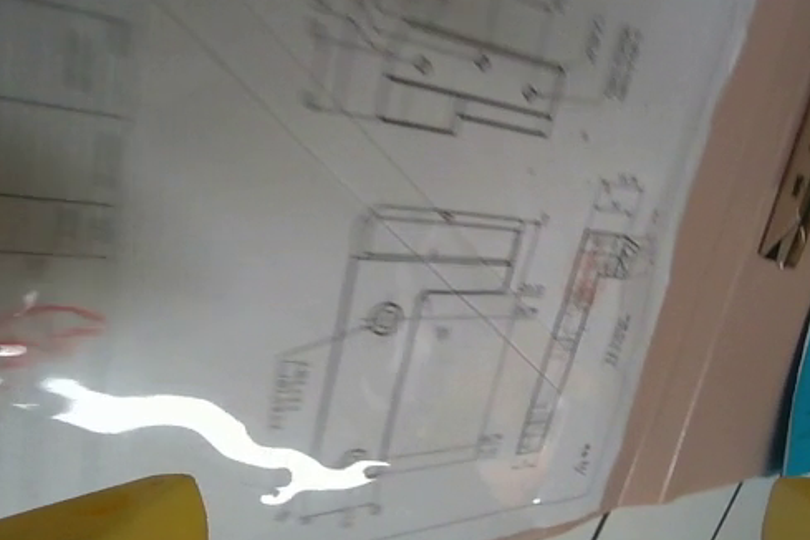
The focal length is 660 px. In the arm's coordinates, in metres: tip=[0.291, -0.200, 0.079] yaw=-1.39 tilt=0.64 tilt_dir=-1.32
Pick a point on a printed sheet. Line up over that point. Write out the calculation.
Printed sheet: pixel (360, 168)
Going straight down, the gripper lands at: (300, 330)
Error right in the image ≈ 0.017 m
Error up in the image ≈ 0.033 m
Image right, in the arm's axes = (cos(yaw), sin(yaw)) = (cos(-1.39), sin(-1.39)) = (0.180, -0.984)
Image up, in the arm's axes = (-sin(yaw), cos(yaw)) = (0.984, 0.180)
Move = error right * image right + error up * image up = 0.017 * (0.180, -0.984) + 0.033 * (0.984, 0.180) = (0.036, -0.011) m
Goal = tip + move = (0.291, -0.200) + (0.036, -0.011) = (0.327, -0.211) m
Distance to move = sqrt(0.036^2 + (-0.011)^2) = 0.038 m
Lined up before moving (within 0.02 m)? 0.038 >= 0.02, so no
